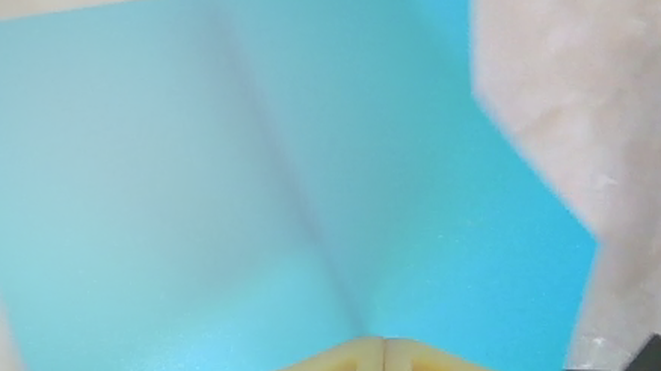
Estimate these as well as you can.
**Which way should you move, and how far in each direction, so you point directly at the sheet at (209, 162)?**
1.1 in to the left and 1.1 in up.

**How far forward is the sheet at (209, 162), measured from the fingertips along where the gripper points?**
0.6 in.

